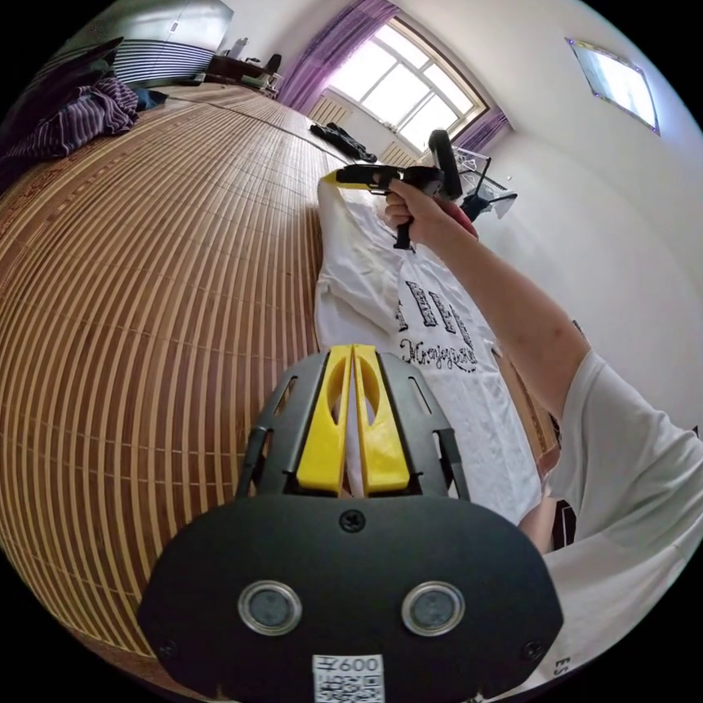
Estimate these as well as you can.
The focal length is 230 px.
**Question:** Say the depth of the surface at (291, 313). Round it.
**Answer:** 38 centimetres

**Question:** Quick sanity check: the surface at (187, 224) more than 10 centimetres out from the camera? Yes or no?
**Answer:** Yes

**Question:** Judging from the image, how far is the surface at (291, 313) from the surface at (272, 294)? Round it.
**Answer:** 5 centimetres

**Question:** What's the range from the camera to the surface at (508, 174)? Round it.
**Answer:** 405 centimetres

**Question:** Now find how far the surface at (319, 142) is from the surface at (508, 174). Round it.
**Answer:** 613 centimetres

